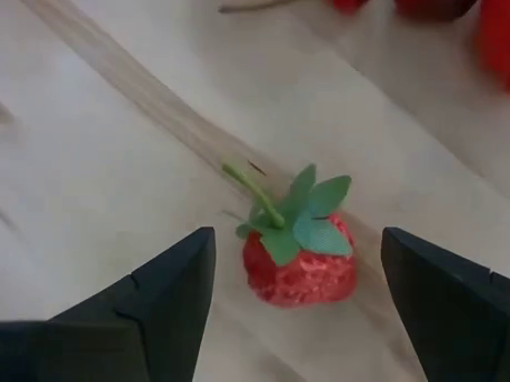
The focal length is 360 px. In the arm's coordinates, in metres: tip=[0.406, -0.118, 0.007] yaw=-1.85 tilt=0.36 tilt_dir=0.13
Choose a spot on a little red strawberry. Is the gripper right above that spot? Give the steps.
Little red strawberry: pixel (299, 254)
Where the gripper would land: (308, 241)
Gap right in the image: about -0.002 m
Gap up in the image: about 0.000 m
Image right, in the arm's axes = (cos(yaw), sin(yaw)) = (cos(-1.85), sin(-1.85)) = (-0.276, -0.961)
Image up, in the arm's axes = (-sin(yaw), cos(yaw)) = (0.961, -0.276)
Move = gap right * image right + gap up * image up = -0.002 * (-0.276, -0.961) + 0.000 * (0.961, -0.276) = (0.001, 0.002) m
Goal = tip + move = (0.406, -0.118) + (0.001, 0.002) = (0.407, -0.116) m
Distance to move = sqrt(0.001^2 + 0.002^2) = 0.002 m
Lined up (within 0.02 m)? 0.002 < 0.02, so yes
